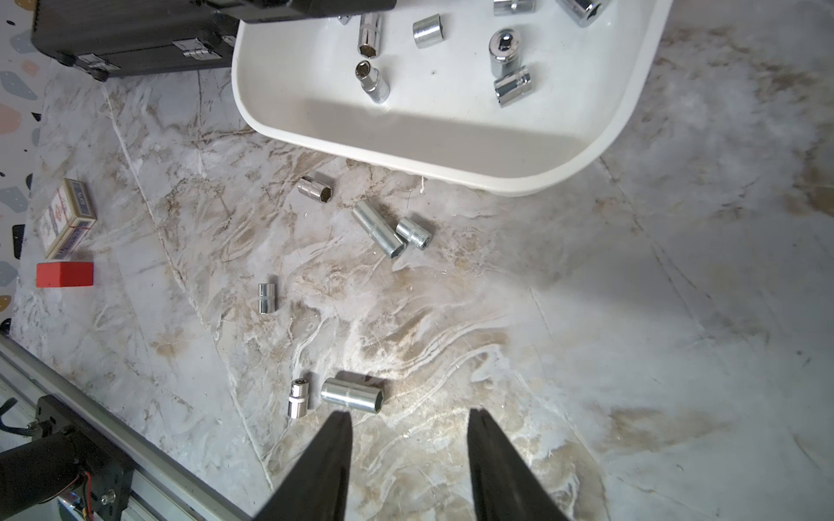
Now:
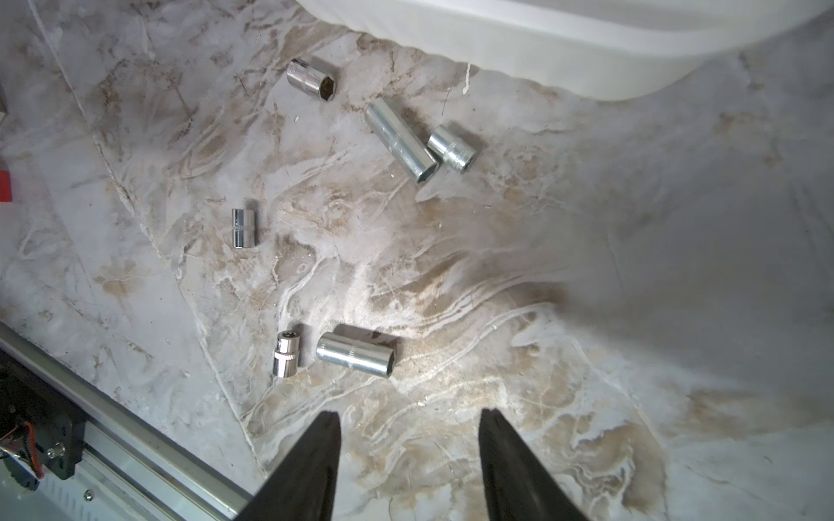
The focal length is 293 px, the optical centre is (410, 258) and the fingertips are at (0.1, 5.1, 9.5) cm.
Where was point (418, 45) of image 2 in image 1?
[384, 165]
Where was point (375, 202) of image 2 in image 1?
[363, 273]
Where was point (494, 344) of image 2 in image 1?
[458, 381]
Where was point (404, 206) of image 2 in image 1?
[384, 275]
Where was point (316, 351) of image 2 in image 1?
[321, 394]
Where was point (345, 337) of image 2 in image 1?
[343, 381]
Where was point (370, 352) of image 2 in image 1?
[363, 392]
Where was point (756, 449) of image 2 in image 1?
[669, 459]
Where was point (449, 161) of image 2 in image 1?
[412, 241]
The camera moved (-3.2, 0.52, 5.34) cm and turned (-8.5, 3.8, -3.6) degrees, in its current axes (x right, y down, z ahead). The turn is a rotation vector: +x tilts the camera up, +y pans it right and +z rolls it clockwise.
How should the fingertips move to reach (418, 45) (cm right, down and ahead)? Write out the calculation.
Same point in image 1: (384, 165)
Lens distortion: small, but non-square pixels can throw off triangulation
Estimated depth ≈ 15.4 cm
Right of the camera ≈ 0.4 cm
Down from the camera ≈ -10.5 cm
From the fingertips = (right, down, depth) - fingertips = (0.4, -10.5, 15.4) - (0.1, 5.1, 9.5) = (0.3, -15.6, 5.9) cm
Between the fingers? no
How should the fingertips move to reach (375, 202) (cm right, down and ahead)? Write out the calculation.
Same point in image 1: (363, 273)
Lens distortion: small
Without the rotation = (363, 273) rotated by (8.5, -3.8, 3.6) degrees = (343, 226)
Parallax in x = 343 - 375 = -32 px
Pixels from centre = 343 - 410 = -67 px
Depth = (focal length * move right - pixels from centre * move ahead) / parallax = (293 * (-3.2) - (-67) * 5.34) / (-32) = (-937.6 - (-357.78)) / (-32) = -579.82 / (-32) = 18.1 cm
Right of the camera ≈ -2.2 cm
Down from the camera ≈ -3.2 cm
From the fingertips = (right, down, depth) - fingertips = (-2.2, -3.2, 18.1) - (0.1, 5.1, 9.5) = (-2.3, -8.3, 8.6) cm
Between the fingers? no
